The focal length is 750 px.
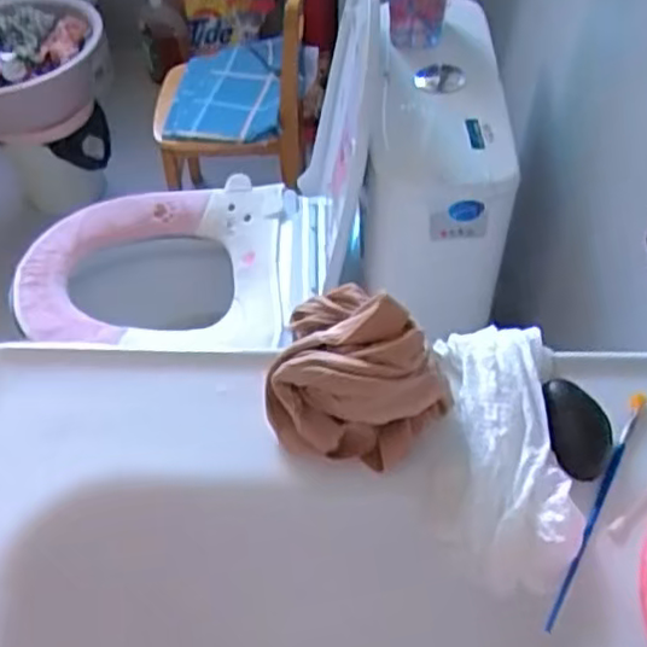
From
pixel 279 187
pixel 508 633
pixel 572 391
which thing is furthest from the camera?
pixel 279 187

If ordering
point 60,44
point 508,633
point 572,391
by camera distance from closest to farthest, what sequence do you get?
point 508,633 → point 572,391 → point 60,44

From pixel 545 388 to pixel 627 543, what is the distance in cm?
9.9

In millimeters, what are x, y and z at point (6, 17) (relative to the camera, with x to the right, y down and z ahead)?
(-735, -709, 1650)

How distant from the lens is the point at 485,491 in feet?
1.44

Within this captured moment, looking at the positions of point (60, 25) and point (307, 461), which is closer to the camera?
point (307, 461)

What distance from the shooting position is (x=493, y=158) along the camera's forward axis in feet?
2.59

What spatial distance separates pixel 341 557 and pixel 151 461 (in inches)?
5.27

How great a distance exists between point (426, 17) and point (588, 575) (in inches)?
26.29

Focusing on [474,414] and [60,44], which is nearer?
[474,414]

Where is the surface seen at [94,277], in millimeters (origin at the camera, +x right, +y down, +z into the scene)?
(-409, -84, 1314)

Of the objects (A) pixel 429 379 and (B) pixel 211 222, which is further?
(B) pixel 211 222

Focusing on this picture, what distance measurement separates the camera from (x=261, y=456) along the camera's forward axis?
485 mm

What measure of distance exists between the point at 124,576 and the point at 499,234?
20.46 inches

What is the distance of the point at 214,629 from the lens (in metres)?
0.46

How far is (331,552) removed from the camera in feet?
1.52

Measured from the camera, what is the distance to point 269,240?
1201mm

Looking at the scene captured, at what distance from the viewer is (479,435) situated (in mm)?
459

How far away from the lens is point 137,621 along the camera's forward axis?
0.46 metres

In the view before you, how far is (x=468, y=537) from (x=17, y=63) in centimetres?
148.7

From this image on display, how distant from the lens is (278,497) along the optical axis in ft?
1.56

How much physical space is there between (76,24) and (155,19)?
43.9 cm

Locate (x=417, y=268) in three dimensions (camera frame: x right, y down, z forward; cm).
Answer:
(10.4, -6.4, 85.4)
